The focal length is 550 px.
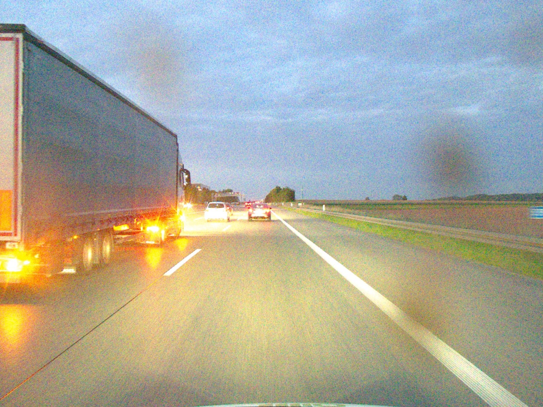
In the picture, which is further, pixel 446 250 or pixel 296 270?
pixel 446 250

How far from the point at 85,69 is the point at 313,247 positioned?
34.1 ft

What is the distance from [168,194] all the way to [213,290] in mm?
10580

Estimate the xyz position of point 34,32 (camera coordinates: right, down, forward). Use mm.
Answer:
(-2969, -2048, 6862)

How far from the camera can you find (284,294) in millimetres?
9089

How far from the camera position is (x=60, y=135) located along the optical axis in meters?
9.42

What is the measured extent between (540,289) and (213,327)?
6.37 m

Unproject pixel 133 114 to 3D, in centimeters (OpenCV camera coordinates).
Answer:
(-361, -221, 1431)

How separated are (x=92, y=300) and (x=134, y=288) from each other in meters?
1.25

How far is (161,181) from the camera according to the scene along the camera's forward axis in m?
18.3

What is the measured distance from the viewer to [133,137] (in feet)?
47.7

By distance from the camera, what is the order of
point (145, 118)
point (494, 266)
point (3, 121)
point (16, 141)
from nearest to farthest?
1. point (3, 121)
2. point (16, 141)
3. point (494, 266)
4. point (145, 118)

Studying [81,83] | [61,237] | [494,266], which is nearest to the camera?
[61,237]

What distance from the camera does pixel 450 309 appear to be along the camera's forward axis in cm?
792

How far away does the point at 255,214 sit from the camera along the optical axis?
140ft

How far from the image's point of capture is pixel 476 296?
915 centimetres

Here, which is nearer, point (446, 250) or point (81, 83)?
point (81, 83)

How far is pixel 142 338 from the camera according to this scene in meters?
6.13

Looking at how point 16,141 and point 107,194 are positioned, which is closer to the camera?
point 16,141

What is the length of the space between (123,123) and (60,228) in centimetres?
458

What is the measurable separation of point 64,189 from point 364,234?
61.2 feet

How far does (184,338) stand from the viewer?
621 cm

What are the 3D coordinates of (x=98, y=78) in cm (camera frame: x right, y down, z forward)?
(-359, -247, 1140)
